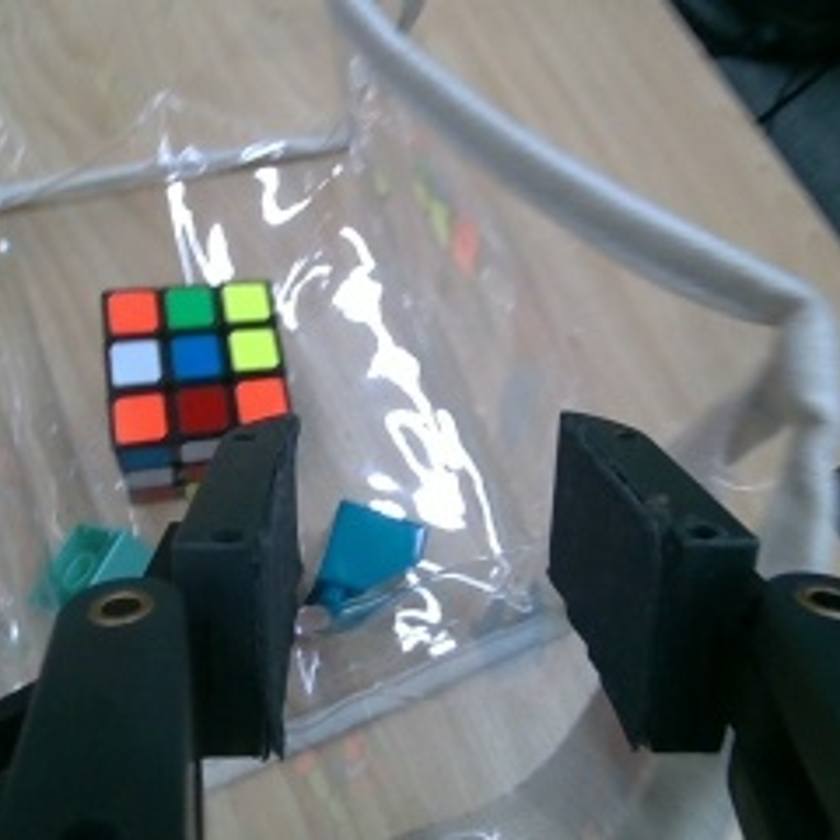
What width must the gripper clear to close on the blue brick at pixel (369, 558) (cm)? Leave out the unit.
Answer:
2.6
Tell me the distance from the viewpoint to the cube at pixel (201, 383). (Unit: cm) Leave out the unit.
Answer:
23.7
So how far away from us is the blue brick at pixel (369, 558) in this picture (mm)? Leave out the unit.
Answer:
252
